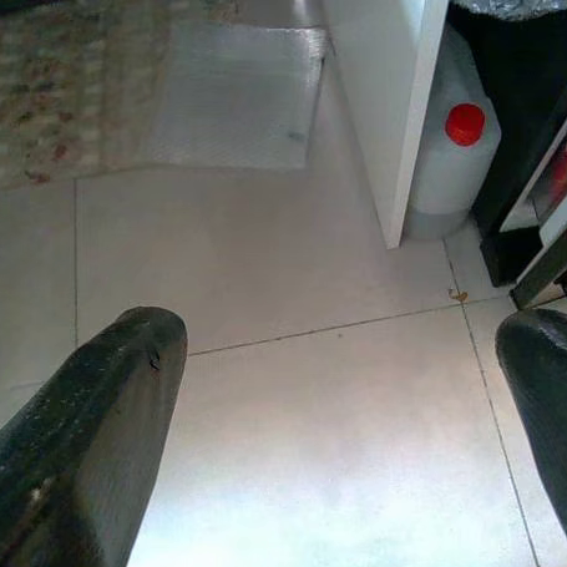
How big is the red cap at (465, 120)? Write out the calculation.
Physical size ≈ 4.3 cm
Endpoints: (458, 143), (472, 103)
Size in pixels = sqrt((472 - 458)^2 + (143 - 103)^2) = 42 px
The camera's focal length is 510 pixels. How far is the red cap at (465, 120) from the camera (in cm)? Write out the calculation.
Distance = focal length * physical size / size in pixels = 510 * 4.3 / 42 = 52.2 cm
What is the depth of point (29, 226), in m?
0.818
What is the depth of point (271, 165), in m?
0.815
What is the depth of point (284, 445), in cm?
67.1
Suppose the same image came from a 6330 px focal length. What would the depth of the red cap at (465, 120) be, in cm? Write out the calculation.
Distance = focal length * physical size / size in pixels = 6330 * 4.3 / 42 = 648.1 cm
